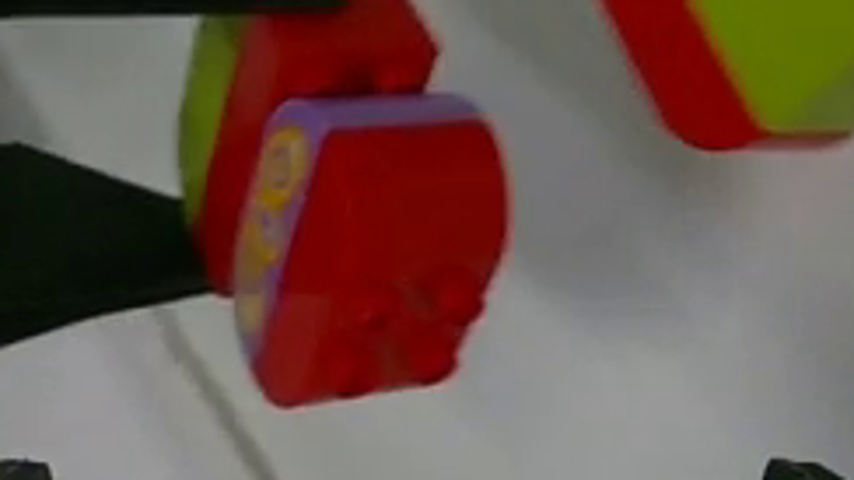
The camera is 24.1 cm above the work surface.
